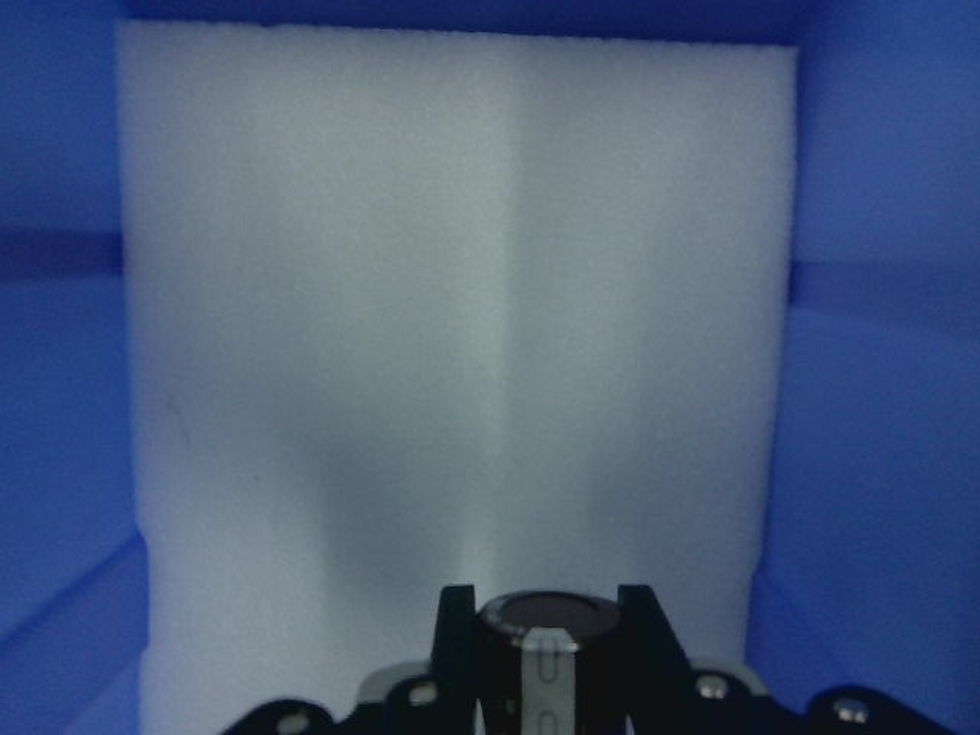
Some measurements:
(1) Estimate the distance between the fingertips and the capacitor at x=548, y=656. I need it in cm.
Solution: about 3.7 cm
